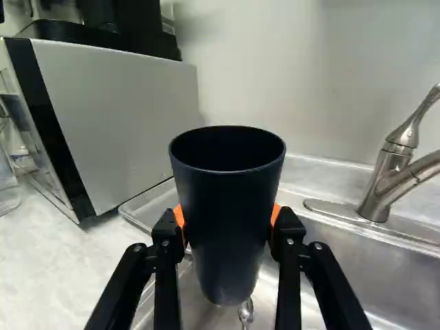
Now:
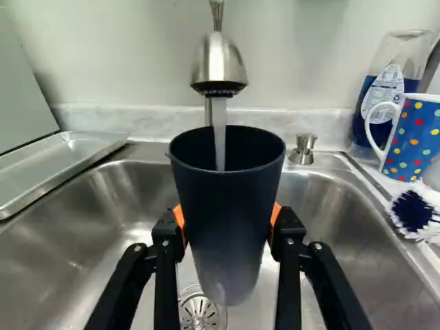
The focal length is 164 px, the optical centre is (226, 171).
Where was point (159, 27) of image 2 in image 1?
[324, 89]
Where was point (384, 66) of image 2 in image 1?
out of view
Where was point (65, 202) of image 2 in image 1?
hidden
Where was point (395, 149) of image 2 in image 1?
out of view
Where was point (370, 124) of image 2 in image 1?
out of view
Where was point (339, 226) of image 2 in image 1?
out of view
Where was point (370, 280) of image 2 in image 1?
out of view
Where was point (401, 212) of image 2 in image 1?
out of view
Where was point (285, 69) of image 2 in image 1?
out of view
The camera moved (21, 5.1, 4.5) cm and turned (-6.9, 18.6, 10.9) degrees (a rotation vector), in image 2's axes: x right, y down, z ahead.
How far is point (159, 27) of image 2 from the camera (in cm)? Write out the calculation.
Same point in image 1: (324, 89)
Lens distortion: small
Without the rotation = (324, 89) rotated by (6.9, -18.6, -10.9) degrees = (249, 62)
Shift in x = 249 - 159 = 90 px
Pixels from centre = 249 - 226 = 23 px
Depth = (focal length · move right - pixels from centre · move ahead) / shift = (164 · 21 - 23 · 4.5) / 90 = (3444 - 103.5) / 90 = 3340.5 / 90 = 37.1 cm
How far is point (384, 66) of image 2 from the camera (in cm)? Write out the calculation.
Same point in image 1: out of view, so can't triangulate
Depth ≈ 30.9 cm
